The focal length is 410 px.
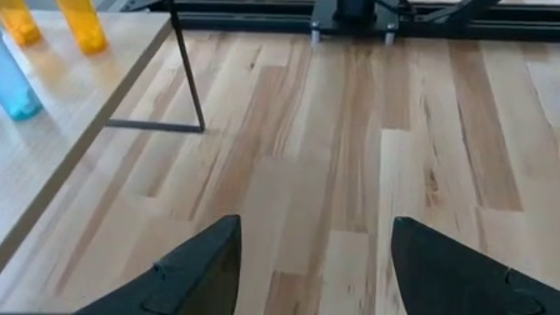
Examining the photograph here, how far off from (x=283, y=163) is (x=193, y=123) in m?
0.13

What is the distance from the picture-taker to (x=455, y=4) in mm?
567

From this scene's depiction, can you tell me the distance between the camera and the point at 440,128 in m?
0.46

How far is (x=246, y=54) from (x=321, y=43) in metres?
0.11

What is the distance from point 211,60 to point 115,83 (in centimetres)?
29.4

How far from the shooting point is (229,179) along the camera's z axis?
1.401 ft

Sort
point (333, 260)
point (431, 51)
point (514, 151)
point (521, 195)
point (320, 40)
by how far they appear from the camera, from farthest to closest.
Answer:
point (320, 40)
point (431, 51)
point (514, 151)
point (521, 195)
point (333, 260)

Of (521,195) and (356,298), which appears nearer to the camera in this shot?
(356,298)

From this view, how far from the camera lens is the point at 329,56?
0.57 metres

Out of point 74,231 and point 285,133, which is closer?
point 74,231

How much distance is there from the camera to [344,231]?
0.37 metres

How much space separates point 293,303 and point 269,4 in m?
0.49

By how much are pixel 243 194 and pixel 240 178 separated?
0.02 meters

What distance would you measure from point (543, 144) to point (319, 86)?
0.26 meters

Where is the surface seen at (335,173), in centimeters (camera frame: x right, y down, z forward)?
(5.8, 1.6, 42.1)

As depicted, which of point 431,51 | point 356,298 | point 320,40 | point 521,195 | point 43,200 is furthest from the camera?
point 320,40

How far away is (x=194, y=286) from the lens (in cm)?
6.6

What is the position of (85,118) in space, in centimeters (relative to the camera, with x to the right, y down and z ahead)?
(-13.4, -2.7, 28.1)

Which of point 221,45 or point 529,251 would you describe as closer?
point 529,251

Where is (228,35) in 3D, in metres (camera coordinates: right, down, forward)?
(-0.080, -0.190, 0.636)

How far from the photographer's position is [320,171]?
16.70 inches

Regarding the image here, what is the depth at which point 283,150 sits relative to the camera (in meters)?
0.45

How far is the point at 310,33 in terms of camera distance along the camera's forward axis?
2.033ft
